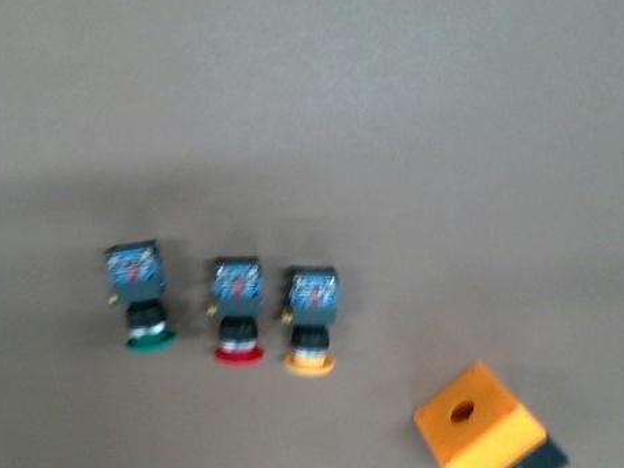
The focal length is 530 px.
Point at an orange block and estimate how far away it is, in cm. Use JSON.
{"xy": [478, 430], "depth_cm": 37.9}
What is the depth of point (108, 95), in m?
0.360
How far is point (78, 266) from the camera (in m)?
0.397
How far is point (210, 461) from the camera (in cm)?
45.5
